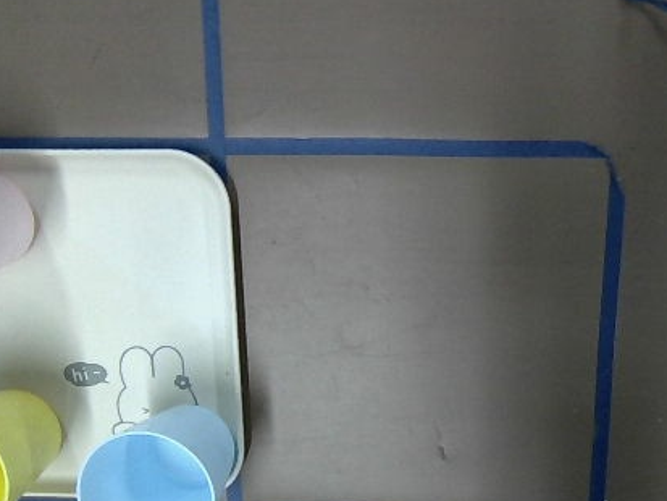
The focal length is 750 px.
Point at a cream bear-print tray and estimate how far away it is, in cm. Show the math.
Position in the image: (112, 320)
Endpoints: (67, 151), (67, 495)
Span in pixels = 495 - 151 = 344 px
Real span ≈ 22.1 cm
Distance from the camera = focal length * real span / span in pixels = 750 * 22.1 / 344 = 48.2 cm
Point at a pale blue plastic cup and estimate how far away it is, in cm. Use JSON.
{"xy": [152, 482], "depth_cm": 45.4}
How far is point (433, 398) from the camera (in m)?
0.476
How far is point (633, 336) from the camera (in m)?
0.463
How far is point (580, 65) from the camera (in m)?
0.428
